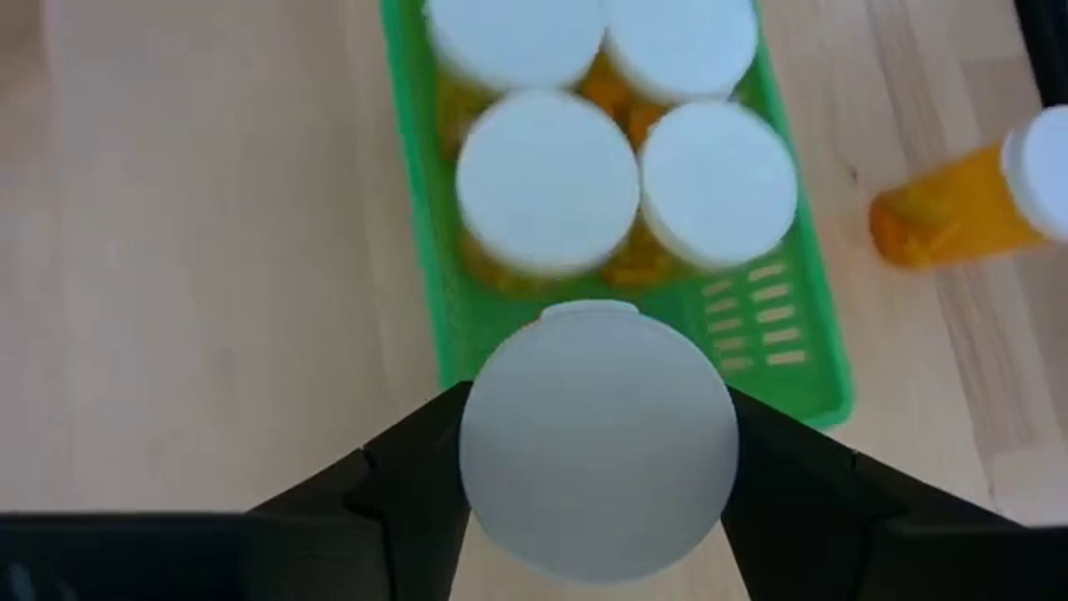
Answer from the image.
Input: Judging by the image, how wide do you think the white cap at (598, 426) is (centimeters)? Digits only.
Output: 4.6
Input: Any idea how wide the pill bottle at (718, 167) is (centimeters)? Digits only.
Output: 4.1
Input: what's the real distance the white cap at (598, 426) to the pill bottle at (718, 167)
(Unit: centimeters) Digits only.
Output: 8.8
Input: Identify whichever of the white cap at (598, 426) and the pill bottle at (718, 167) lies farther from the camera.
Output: pill bottle
